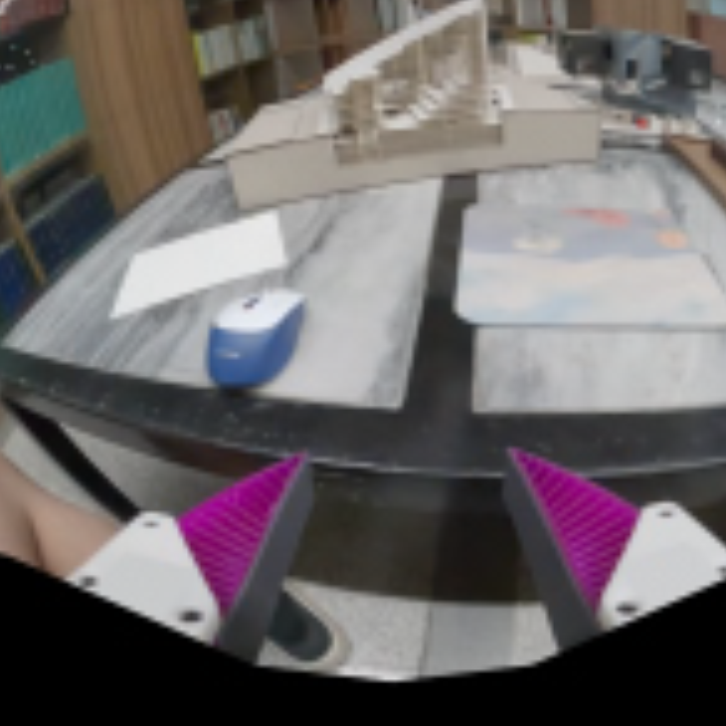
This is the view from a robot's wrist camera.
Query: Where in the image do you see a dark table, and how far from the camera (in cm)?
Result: x=584, y=370, 28 centimeters
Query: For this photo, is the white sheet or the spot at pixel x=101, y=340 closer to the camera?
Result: spot at pixel x=101, y=340
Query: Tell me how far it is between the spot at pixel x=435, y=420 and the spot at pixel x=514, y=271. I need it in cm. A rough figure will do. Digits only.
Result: 18
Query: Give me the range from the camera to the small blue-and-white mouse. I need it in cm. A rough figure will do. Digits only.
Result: 32
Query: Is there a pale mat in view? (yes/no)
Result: yes
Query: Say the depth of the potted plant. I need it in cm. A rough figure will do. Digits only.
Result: no potted plant in view
